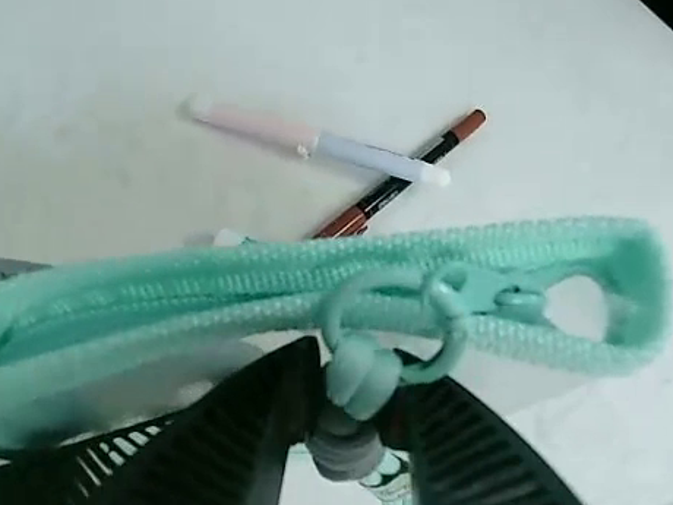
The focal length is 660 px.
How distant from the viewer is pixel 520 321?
128mm

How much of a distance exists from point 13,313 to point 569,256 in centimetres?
10.8

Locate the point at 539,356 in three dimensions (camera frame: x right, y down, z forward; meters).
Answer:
(0.038, 0.020, 0.125)

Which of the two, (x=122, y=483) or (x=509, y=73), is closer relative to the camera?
(x=122, y=483)

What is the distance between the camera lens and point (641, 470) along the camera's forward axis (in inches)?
13.16

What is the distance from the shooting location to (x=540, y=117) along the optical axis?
1.309 feet

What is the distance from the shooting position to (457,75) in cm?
40.0

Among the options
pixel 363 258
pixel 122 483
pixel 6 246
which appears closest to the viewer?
pixel 122 483

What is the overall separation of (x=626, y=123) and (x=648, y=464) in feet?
0.66

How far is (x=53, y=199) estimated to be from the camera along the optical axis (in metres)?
0.33

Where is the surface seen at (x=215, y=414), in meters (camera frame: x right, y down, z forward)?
(-0.019, 0.026, 0.107)

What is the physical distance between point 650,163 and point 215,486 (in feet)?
1.25

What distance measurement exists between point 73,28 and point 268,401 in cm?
32.0

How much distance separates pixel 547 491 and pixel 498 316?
42mm

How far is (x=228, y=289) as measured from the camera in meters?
0.13

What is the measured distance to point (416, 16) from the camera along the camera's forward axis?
410 mm

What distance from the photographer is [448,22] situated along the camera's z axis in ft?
1.35

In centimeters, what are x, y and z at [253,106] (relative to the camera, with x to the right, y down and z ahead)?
(-4.6, -8.2, 37.0)

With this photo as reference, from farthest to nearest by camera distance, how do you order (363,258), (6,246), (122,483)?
1. (6,246)
2. (363,258)
3. (122,483)

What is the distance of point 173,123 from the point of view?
0.36 meters

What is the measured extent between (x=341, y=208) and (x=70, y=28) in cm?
17.7

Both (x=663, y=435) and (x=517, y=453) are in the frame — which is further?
(x=663, y=435)

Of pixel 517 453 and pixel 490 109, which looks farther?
pixel 490 109
